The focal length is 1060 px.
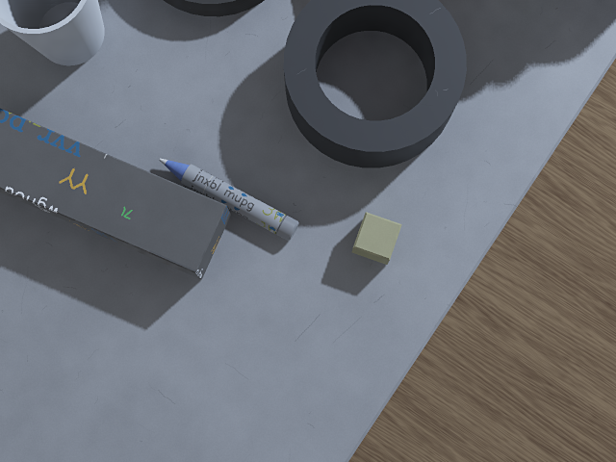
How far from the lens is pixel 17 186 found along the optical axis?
670mm

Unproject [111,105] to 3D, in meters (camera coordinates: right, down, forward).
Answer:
(-0.133, -0.085, 0.718)

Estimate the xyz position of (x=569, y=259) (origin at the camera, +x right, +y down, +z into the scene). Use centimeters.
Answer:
(38.4, 4.2, 156.4)

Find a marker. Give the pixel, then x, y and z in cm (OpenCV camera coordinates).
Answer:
[234,198], at (-4.8, -2.1, 69.3)

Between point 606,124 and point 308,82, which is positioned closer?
point 308,82

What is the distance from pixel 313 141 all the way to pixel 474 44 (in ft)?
0.431

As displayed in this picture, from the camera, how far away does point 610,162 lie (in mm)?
1586

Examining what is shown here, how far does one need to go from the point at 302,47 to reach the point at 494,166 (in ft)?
0.497

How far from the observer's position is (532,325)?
1549mm

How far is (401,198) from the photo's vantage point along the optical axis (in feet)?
2.320

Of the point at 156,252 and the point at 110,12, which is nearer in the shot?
the point at 156,252

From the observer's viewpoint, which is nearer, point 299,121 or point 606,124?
point 299,121

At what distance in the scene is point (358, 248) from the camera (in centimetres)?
67.8

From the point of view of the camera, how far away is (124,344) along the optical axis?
693 millimetres

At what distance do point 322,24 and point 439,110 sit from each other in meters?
0.092

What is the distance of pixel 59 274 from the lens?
2.297 ft

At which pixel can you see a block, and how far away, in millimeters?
[376,238], 678 millimeters

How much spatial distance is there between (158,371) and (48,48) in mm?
217

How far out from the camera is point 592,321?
5.085 ft
